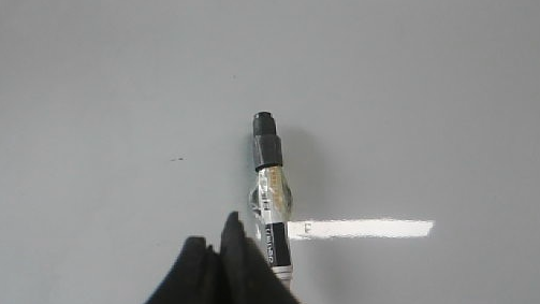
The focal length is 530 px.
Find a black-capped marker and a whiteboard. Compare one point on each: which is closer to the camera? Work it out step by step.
Black-capped marker: pixel (270, 190), depth ~ 35.2 cm
Whiteboard: pixel (40, 82), depth ~ 39.2 cm
Compare the depths: 35.2 < 39.2
Answer: black-capped marker
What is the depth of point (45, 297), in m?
0.361
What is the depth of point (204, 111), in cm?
39.0
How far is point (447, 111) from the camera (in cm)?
39.2
